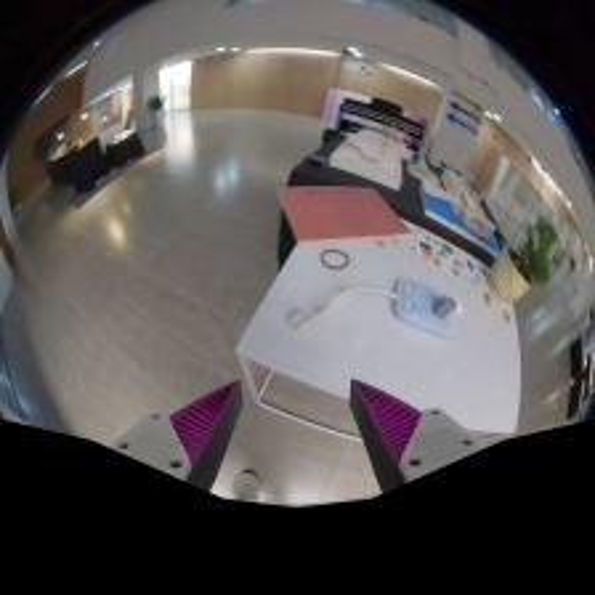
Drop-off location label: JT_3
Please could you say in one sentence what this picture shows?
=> It is a wide fisheye view from a gripper looking towards a white table with a few objects on it, inside a large, bright hall.
When you look at this photo, can you tell me which of the two, the white table at <306, 333> or pixel <264, 484>, is positioned farther away from the camera that took it?
=> pixel <264, 484>
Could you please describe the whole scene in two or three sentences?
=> A gripper with two purple ridged fingers faces a white table in a spacious indoor area with a shiny tiled floor. On the table are a light blue power strip with a white cord, a brown ring and a reddish-pink flat item, with some small stickers near the far edge. Beyond it are a dark-draped table with various items, a potted green plant and wood-panelled walls.
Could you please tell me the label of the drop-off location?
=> The drop-off location label is JT_3.
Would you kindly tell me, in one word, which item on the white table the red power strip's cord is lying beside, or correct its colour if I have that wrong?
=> Blue
